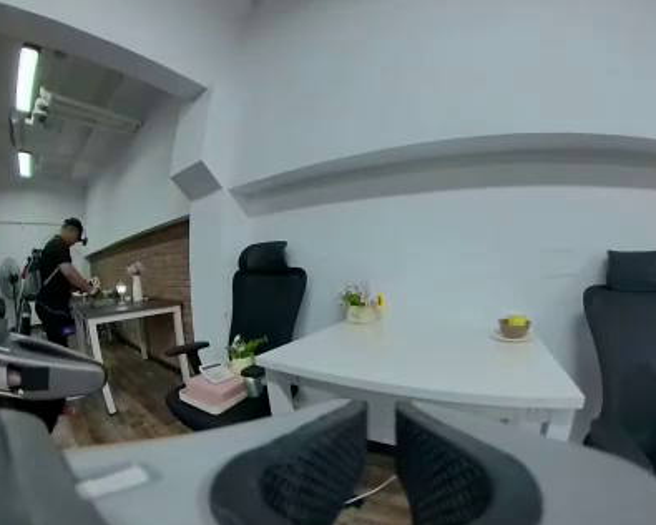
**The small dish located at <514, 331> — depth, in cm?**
About 63.7 cm

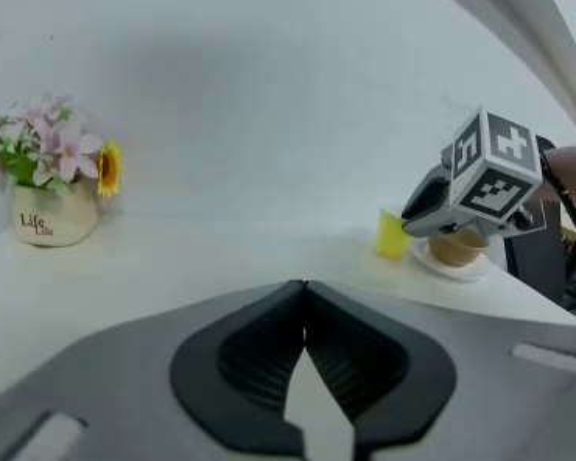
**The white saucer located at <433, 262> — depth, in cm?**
About 35.5 cm

